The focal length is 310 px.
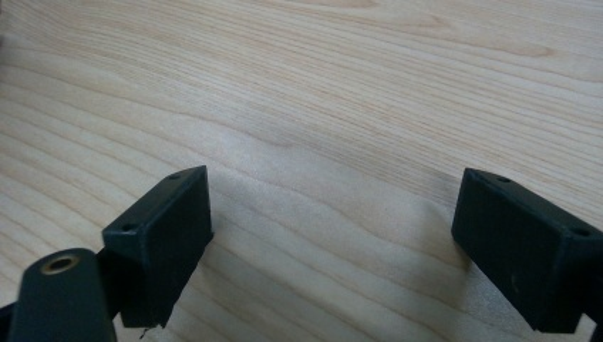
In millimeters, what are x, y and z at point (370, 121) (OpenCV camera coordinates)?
(27, -19, 121)

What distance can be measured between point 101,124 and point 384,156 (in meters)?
0.111

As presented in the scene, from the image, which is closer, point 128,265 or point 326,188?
point 128,265

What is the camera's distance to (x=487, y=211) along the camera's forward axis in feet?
0.248

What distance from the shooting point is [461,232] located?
9.3cm

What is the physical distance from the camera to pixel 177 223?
7.2 centimetres

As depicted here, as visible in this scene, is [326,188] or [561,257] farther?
[326,188]

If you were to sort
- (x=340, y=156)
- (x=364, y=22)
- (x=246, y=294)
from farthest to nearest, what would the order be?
(x=364, y=22) → (x=340, y=156) → (x=246, y=294)

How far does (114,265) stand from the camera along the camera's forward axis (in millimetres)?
62

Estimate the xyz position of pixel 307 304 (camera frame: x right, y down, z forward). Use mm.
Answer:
(2, 39, 91)

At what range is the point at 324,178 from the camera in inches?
4.34

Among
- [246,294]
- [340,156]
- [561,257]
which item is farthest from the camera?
[340,156]

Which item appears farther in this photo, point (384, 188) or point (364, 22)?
point (364, 22)

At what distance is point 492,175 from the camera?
0.263 ft

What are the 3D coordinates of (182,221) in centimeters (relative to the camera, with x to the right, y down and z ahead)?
(-2.8, 1.2, 7.4)

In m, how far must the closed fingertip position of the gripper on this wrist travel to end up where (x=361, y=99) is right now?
0.042

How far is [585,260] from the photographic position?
5.8cm

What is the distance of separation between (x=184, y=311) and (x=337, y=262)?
0.157 ft

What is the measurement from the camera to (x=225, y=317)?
0.293 ft

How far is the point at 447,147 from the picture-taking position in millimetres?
116

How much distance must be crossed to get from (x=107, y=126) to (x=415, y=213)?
12.1 centimetres

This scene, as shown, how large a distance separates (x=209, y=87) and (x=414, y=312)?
4.43 inches

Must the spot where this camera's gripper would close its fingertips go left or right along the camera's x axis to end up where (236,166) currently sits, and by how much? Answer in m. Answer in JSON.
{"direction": "left", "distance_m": 0.032}

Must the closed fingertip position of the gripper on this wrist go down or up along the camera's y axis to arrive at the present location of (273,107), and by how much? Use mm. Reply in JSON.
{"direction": "up", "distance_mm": 32}

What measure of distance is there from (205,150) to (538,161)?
0.123 metres

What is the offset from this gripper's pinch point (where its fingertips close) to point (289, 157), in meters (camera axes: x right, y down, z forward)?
(-0.013, -0.011, 0.002)

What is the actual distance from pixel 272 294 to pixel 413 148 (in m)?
0.072
